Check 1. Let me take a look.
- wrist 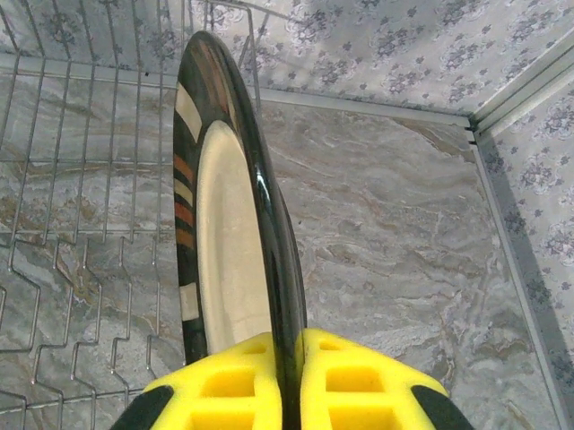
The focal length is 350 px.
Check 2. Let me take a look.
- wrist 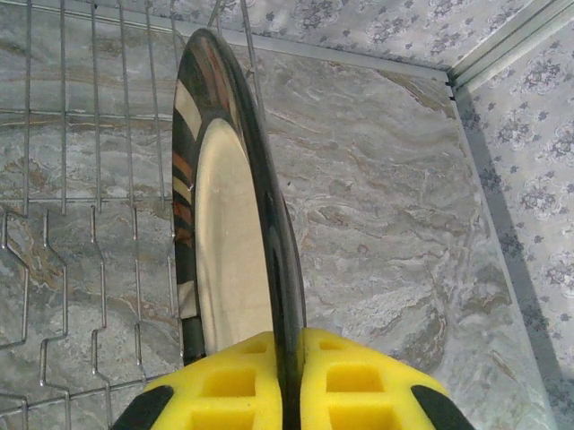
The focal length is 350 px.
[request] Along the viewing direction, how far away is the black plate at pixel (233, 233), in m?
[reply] 0.188 m.
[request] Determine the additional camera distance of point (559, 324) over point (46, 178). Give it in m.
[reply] 0.206 m.
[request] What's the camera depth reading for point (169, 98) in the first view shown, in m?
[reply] 0.454 m.
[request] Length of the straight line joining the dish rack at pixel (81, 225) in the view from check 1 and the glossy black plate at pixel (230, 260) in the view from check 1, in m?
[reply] 0.245 m.
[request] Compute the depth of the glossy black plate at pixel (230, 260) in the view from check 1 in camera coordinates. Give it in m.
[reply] 0.204 m.
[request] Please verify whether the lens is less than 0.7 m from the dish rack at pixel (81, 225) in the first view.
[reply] Yes.
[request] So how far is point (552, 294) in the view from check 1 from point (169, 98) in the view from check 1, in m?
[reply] 0.624 m.
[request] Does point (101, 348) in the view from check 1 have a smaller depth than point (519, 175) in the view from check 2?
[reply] Yes.
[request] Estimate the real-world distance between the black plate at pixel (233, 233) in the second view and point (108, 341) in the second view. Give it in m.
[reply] 0.179 m.
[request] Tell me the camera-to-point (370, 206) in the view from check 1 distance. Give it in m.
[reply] 0.478 m.
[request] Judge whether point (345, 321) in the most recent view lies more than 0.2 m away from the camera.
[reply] Yes.
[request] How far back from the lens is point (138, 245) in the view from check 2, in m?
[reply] 0.316 m.
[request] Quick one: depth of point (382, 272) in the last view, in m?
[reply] 0.412 m.
